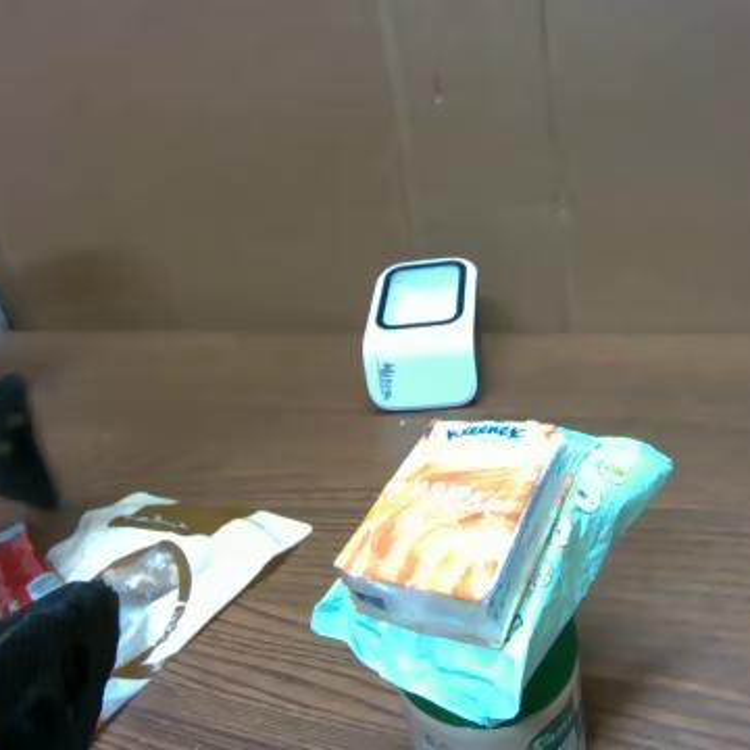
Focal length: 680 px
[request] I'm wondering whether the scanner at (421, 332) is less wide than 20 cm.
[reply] Yep
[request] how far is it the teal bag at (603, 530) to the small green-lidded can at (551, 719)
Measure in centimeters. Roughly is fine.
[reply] About 6 cm, straight-line.
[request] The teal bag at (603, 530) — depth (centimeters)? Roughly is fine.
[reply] Roughly 24 cm from the viewpoint.
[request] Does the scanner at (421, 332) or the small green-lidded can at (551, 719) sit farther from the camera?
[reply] The scanner is further away.
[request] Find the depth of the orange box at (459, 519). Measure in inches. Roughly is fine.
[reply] 8 in from the camera.
